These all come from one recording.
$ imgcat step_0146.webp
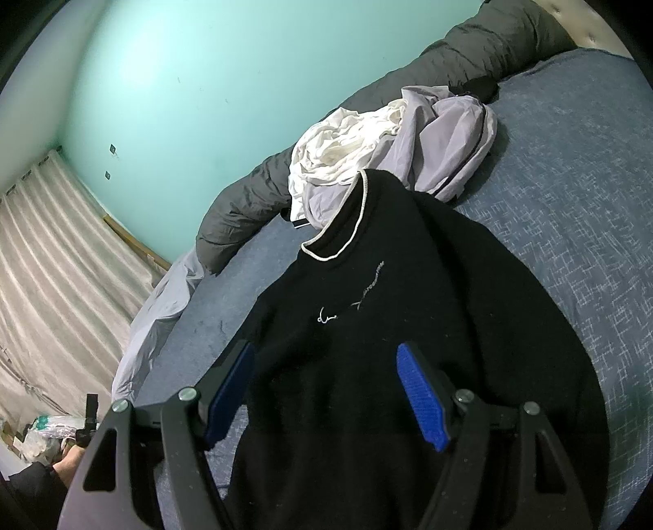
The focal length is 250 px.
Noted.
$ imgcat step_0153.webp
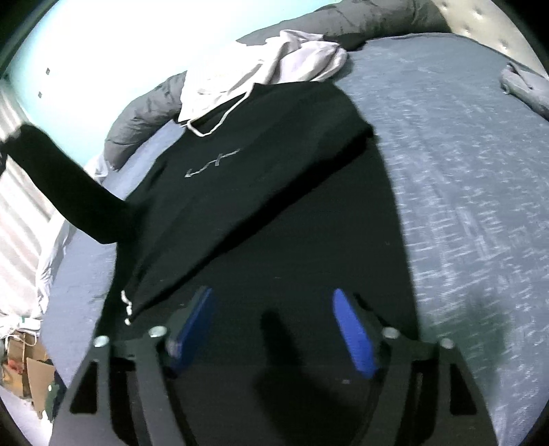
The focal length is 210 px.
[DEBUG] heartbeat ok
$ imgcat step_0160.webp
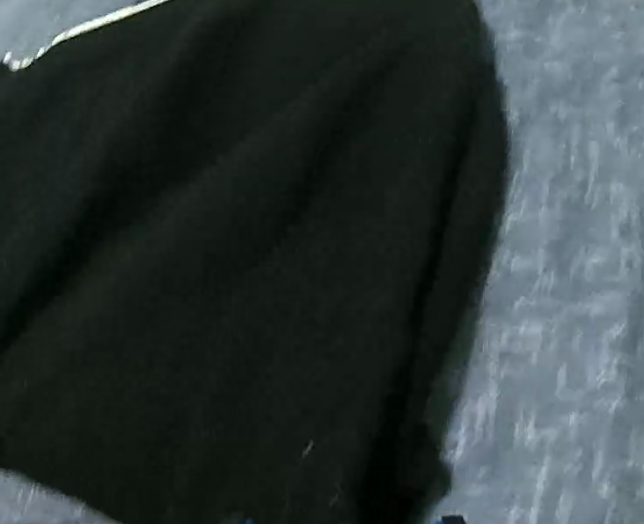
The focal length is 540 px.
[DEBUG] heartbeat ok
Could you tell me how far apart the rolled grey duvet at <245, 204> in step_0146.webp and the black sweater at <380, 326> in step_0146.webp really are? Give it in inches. 33
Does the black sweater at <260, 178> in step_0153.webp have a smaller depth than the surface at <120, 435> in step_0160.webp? No.
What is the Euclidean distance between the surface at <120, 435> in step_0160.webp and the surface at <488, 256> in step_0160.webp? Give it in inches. 6
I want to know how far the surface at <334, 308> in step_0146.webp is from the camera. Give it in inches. 12
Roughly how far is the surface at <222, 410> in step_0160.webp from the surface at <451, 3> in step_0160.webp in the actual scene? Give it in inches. 9
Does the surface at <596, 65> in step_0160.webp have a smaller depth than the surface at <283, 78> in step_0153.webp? Yes.
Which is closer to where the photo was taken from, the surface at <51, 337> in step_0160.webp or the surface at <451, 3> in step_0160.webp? surface at <51, 337> in step_0160.webp
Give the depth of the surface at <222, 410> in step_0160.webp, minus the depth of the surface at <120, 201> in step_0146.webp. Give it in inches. -51
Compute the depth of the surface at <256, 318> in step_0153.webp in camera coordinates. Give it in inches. 6
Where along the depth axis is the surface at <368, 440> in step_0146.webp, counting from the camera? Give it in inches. 6
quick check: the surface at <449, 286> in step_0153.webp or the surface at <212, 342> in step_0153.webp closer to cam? surface at <449, 286> in step_0153.webp
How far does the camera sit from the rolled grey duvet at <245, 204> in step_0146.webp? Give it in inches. 36
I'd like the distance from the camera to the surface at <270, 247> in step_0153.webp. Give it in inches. 7
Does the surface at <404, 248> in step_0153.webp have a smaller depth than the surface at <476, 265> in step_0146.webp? Yes.
